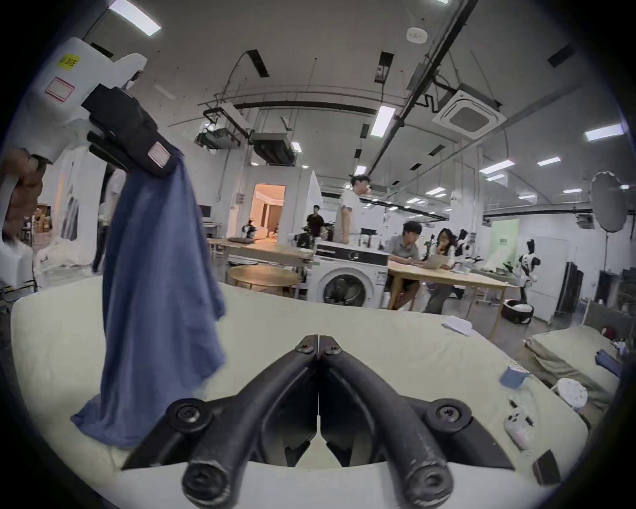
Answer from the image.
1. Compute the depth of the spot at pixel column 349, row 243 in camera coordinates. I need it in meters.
Somewhere near 1.988 m.
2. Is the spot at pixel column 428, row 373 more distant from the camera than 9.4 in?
Yes
